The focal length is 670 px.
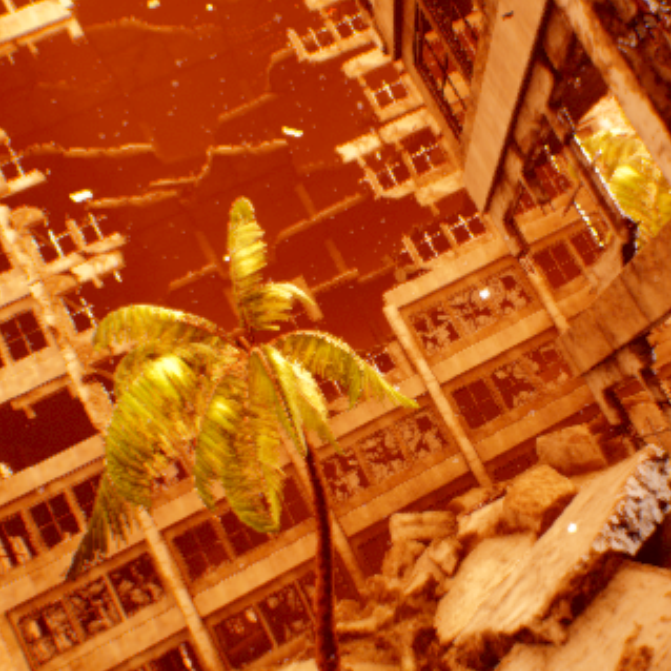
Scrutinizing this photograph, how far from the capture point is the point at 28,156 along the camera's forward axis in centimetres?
2752

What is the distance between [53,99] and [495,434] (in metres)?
22.7

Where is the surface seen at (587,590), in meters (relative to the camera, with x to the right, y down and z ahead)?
(2.53, 2.55, 6.24)

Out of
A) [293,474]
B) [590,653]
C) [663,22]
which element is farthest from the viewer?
[293,474]

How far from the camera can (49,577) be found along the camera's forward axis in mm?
21880

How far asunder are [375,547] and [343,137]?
2102 cm

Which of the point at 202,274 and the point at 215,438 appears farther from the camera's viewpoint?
the point at 202,274

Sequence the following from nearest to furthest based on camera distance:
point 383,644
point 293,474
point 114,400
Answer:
point 383,644 < point 293,474 < point 114,400

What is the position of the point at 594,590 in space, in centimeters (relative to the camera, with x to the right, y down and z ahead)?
(259, 255, 623)

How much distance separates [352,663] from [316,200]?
24.8m

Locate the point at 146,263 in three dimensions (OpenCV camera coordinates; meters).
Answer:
(-8.29, -3.09, 32.90)

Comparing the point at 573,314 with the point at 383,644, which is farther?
the point at 573,314

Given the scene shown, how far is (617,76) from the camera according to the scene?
219 inches

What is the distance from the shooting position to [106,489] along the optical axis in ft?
37.2

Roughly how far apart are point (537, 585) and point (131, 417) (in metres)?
5.87

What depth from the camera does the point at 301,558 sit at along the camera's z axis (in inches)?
839

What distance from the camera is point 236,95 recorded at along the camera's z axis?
34980 mm

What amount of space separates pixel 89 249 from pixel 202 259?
10.6 metres

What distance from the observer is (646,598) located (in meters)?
5.62

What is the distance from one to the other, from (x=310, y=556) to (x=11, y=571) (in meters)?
9.12

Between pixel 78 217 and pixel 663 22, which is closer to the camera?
pixel 663 22

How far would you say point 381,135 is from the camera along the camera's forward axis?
25052mm

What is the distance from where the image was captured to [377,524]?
21462 mm
